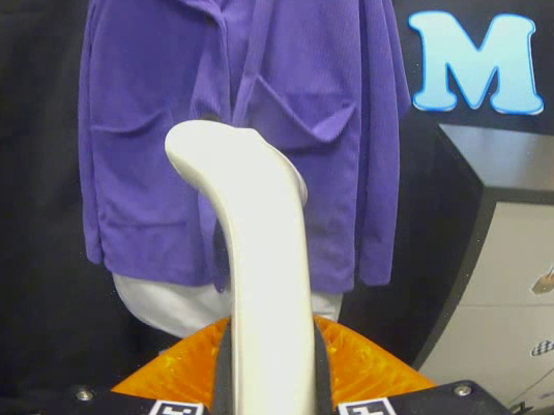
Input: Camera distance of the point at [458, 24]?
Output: 26.0 in
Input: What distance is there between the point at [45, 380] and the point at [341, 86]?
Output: 49.8 in
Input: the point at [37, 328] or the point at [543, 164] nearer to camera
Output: The point at [543, 164]
